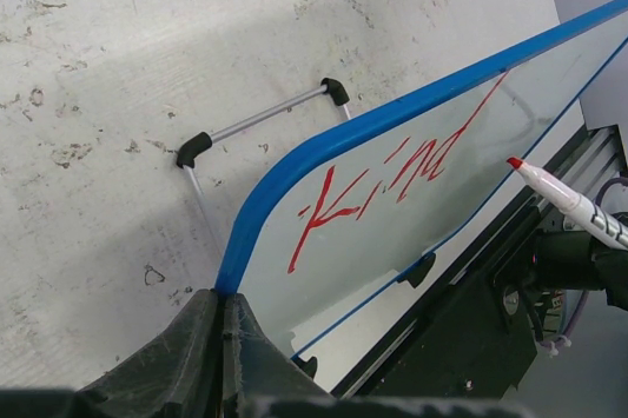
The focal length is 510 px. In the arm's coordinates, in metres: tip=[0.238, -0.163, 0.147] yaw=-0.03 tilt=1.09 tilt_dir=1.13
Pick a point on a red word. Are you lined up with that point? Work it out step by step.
Red word: at (321, 217)
Going straight down, the gripper lands at: (68, 291)
Error right in the image ≈ 0.023 m
Error up in the image ≈ 0.025 m
Image right, in the arm's axes = (cos(yaw), sin(yaw)) = (cos(-0.03), sin(-0.03)) = (1.000, -0.030)
Image up, in the arm's axes = (-sin(yaw), cos(yaw)) = (0.030, 1.000)
Move = error right × image right + error up × image up = 0.023 × (1.000, -0.030) + 0.025 × (0.030, 1.000) = (0.024, 0.024) m
Goal = tip + move = (0.238, -0.163) + (0.024, 0.024) = (0.262, -0.139) m
Length of the move = √(0.024² + 0.024²) = 0.034 m
Lined up (within 0.02 m)? 0.034 ≥ 0.02, so no
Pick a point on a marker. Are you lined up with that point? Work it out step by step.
Marker: at (574, 205)
Going straight down, the gripper lands at: (68, 291)
Error right in the image ≈ 0.142 m
Error up in the image ≈ 0.036 m
Image right, in the arm's axes = (cos(yaw), sin(yaw)) = (cos(-0.03), sin(-0.03)) = (1.000, -0.030)
Image up, in the arm's axes = (-sin(yaw), cos(yaw)) = (0.030, 1.000)
Move = error right × image right + error up × image up = 0.142 × (1.000, -0.030) + 0.036 × (0.030, 1.000) = (0.143, 0.032) m
Goal = tip + move = (0.238, -0.163) + (0.143, 0.032) = (0.381, -0.131) m
Length of the move = √(0.143² + 0.032²) = 0.147 m
Lined up (within 0.02 m)? 0.147 ≥ 0.02, so no
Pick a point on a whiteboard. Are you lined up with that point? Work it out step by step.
Whiteboard: at (379, 187)
Going straight down, the gripper lands at: (68, 291)
Error right in the image ≈ 0.053 m
Error up in the image ≈ 0.037 m
Image right, in the arm's axes = (cos(yaw), sin(yaw)) = (cos(-0.03), sin(-0.03)) = (1.000, -0.030)
Image up, in the arm's axes = (-sin(yaw), cos(yaw)) = (0.030, 1.000)
Move = error right × image right + error up × image up = 0.053 × (1.000, -0.030) + 0.037 × (0.030, 1.000) = (0.054, 0.035) m
Goal = tip + move = (0.238, -0.163) + (0.054, 0.035) = (0.292, -0.128) m
Length of the move = √(0.054² + 0.035²) = 0.064 m
Lined up (within 0.02 m)? 0.064 ≥ 0.02, so no
